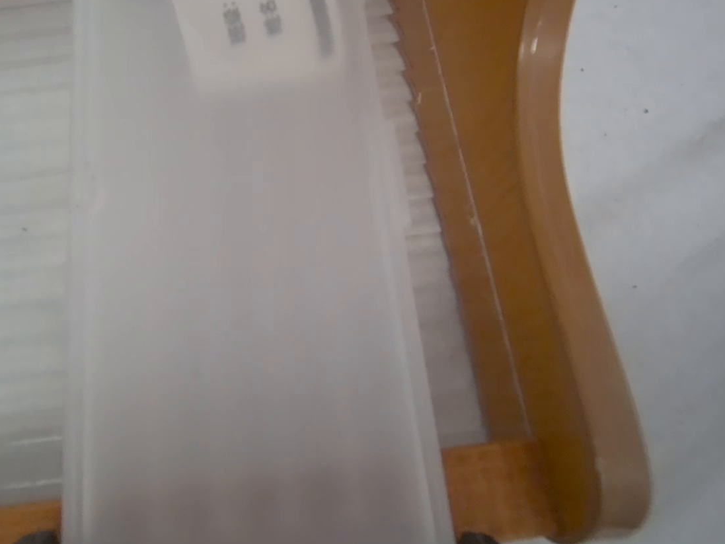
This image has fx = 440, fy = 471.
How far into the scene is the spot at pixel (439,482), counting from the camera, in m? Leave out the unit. 0.095
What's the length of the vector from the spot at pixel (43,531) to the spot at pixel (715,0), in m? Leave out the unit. 0.268
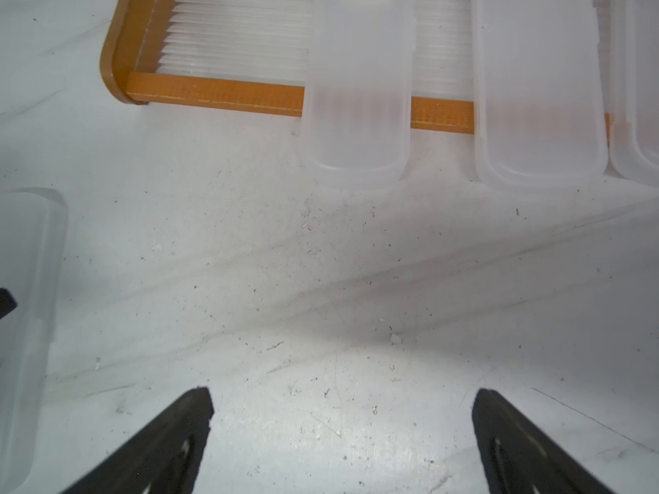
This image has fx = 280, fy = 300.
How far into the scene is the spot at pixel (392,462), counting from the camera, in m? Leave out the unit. 0.185
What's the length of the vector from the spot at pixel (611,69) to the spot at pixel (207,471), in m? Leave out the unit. 0.411
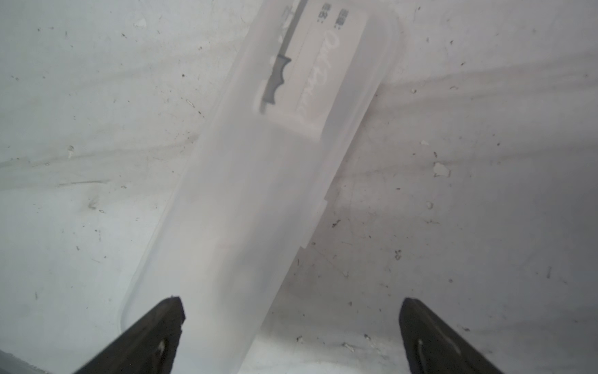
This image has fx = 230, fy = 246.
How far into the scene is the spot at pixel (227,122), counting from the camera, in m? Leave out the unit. 0.137
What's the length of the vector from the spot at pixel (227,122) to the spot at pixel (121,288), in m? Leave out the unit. 0.117
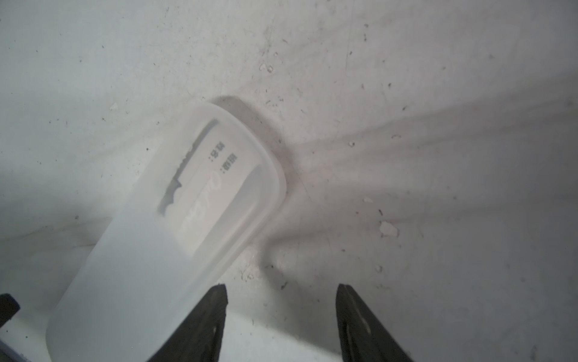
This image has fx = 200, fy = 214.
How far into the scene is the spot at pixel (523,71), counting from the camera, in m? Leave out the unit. 0.083
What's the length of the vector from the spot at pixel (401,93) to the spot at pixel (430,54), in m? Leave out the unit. 0.020
